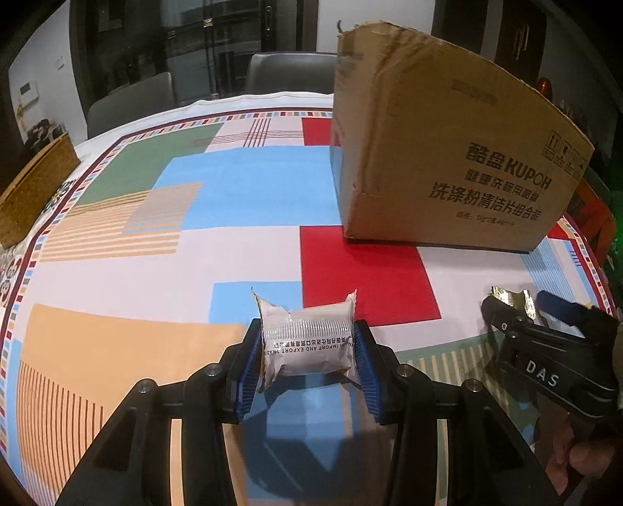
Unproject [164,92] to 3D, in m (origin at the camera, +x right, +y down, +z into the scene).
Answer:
(-0.427, -0.512, 0.476)

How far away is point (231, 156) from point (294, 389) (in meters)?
0.263

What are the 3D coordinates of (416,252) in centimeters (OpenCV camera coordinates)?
(8.7, -1.0, 18.1)

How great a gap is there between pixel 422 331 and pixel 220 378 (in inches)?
5.00

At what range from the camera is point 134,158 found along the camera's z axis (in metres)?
0.287

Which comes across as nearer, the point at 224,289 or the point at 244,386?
the point at 244,386

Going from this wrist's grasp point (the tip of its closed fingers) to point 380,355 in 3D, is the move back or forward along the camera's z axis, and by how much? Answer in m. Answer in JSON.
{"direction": "back", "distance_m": 0.044}

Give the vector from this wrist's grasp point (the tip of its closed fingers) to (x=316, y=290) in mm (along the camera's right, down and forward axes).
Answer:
(6, -18, 27)

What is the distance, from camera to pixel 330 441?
102 mm

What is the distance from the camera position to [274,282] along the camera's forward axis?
159mm

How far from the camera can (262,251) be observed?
0.575ft

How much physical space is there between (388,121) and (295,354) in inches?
4.79

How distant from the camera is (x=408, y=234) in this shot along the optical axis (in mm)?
170

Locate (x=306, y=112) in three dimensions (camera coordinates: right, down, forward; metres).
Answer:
(-0.004, -0.281, 0.378)

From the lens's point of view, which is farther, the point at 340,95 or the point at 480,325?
the point at 340,95

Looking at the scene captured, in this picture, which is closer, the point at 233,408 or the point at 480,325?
the point at 233,408

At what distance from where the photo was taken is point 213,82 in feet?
3.319

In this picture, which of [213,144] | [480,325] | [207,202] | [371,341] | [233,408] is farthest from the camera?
[213,144]

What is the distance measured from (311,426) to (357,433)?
0.084 feet

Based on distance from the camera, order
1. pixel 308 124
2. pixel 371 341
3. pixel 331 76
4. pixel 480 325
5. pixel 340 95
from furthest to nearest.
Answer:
pixel 331 76
pixel 308 124
pixel 340 95
pixel 480 325
pixel 371 341

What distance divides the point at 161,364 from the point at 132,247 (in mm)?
116

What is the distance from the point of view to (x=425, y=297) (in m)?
0.156

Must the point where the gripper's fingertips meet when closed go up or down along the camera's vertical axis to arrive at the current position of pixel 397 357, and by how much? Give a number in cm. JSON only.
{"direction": "down", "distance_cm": 2.2}

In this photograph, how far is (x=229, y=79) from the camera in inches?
40.43

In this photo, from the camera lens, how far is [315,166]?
24.9 cm

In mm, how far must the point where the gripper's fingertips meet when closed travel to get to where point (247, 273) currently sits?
60

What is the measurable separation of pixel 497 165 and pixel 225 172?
25.5 cm
